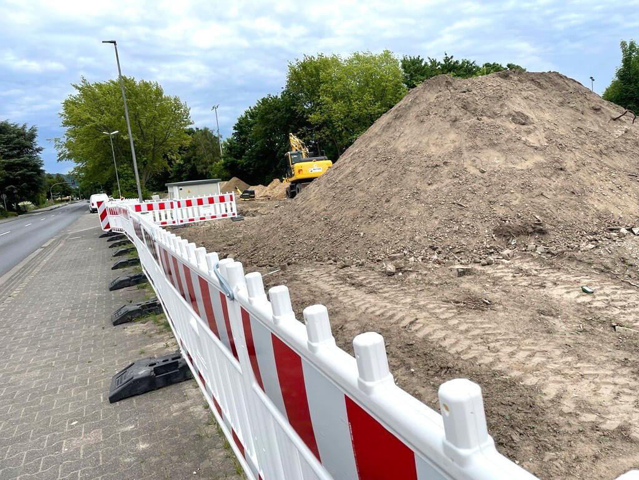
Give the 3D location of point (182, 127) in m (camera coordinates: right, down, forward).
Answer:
(-15.22, -12.45, 50.84)

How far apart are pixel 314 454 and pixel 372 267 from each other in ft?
21.6

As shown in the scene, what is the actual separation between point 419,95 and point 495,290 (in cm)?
860

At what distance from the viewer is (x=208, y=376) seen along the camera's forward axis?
333 cm

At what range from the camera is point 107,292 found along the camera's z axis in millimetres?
8500

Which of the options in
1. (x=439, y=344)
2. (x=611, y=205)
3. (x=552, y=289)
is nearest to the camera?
(x=439, y=344)

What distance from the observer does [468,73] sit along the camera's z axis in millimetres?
51125

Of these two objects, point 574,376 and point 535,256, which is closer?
point 574,376

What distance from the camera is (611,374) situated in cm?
387

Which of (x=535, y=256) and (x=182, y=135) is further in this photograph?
(x=182, y=135)

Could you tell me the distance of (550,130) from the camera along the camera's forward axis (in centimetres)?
1108

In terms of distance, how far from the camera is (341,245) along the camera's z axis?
9.27 m

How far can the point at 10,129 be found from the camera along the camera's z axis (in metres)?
61.5

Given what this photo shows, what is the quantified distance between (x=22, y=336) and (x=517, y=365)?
21.1ft

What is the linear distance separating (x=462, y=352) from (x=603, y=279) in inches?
123

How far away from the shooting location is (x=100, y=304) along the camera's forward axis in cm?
770

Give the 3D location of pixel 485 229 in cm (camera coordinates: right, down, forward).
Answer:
(302, -19, 832)

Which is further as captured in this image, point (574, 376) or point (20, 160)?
point (20, 160)

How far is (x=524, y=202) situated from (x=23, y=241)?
21.8 m

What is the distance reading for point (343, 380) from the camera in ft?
3.72

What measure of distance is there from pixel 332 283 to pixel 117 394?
152 inches

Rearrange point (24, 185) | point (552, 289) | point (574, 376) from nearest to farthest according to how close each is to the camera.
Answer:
point (574, 376) < point (552, 289) < point (24, 185)

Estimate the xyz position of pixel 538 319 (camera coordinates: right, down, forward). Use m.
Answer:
(2.45, 0.88, 5.12)
